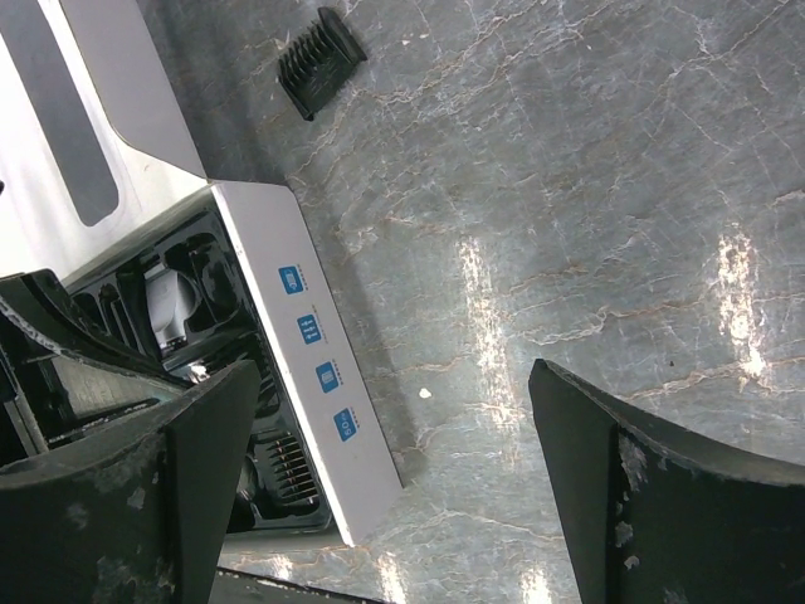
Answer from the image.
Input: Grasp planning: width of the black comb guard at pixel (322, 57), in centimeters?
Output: 4.9 centimeters
